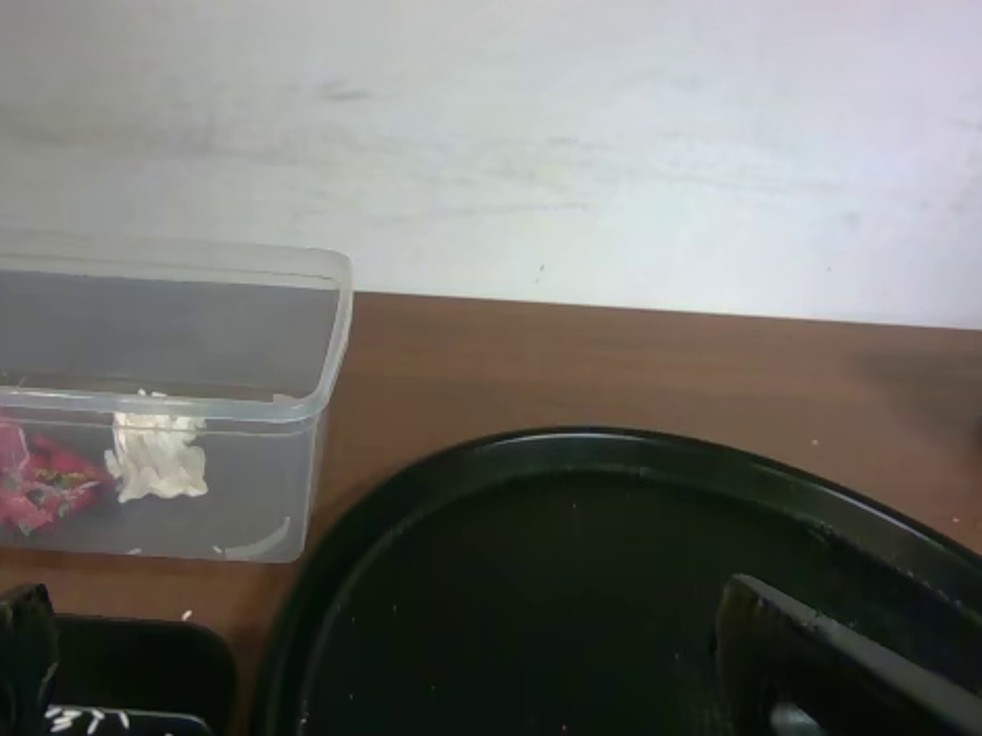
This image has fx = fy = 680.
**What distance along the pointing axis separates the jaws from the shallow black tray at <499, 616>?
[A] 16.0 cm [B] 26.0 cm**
[A]

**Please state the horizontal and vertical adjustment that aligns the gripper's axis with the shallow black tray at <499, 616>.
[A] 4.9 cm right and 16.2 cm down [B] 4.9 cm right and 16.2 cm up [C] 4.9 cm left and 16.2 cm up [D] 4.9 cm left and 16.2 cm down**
[A]

